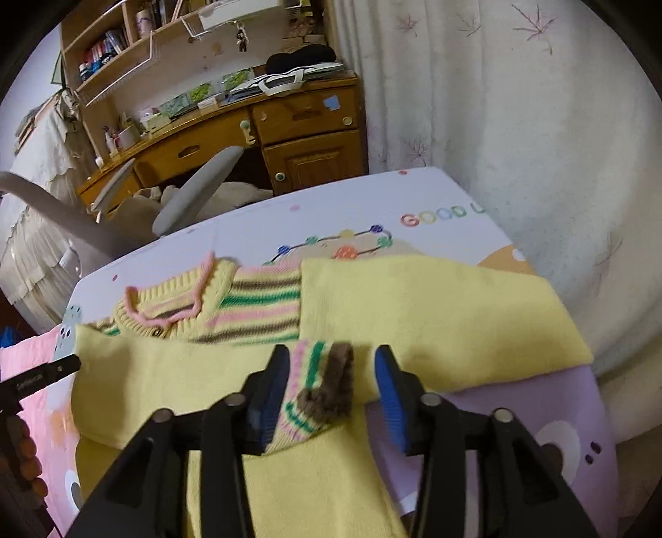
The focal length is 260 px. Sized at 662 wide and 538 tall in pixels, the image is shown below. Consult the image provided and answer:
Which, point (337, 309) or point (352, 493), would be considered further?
point (337, 309)

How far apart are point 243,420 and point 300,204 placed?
268 millimetres

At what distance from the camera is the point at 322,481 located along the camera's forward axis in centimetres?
11.9

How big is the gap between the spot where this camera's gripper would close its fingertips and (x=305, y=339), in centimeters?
4.8

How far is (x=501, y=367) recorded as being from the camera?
144mm

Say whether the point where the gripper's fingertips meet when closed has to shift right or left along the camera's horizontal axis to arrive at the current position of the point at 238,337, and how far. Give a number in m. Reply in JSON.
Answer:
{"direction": "left", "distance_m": 0.074}

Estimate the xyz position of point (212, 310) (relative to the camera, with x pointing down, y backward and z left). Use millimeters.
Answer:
(22, -204, 104)

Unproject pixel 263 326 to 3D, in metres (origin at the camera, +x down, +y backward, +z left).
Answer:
(0.032, -0.191, 0.053)

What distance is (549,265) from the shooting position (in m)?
0.25

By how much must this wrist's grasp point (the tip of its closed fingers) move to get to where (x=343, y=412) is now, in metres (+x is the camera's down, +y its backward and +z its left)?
(0.040, -0.010, -0.006)

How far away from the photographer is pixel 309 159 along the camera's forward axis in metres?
0.81

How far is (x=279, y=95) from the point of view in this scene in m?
0.57

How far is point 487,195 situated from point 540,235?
0.293ft

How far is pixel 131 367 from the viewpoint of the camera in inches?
6.55

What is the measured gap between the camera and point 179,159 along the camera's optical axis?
69.2 cm

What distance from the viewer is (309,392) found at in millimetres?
139

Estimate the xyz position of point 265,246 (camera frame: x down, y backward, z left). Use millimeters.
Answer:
(-40, -259, 70)

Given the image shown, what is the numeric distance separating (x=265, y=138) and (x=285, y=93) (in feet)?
0.60

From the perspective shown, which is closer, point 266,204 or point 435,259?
point 435,259

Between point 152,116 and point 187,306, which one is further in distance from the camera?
point 152,116

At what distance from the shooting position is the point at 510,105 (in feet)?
0.55

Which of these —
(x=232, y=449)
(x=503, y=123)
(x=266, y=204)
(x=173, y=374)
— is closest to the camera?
(x=232, y=449)

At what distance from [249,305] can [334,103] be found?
0.75 metres

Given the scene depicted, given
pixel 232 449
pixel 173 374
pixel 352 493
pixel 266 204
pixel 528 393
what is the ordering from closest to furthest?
pixel 232 449 → pixel 352 493 → pixel 528 393 → pixel 173 374 → pixel 266 204

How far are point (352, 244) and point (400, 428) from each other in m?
0.19

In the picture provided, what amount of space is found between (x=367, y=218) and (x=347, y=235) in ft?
0.11

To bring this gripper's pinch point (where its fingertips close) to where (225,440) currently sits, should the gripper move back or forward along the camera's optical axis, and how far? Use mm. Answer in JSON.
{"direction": "back", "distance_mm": 73}
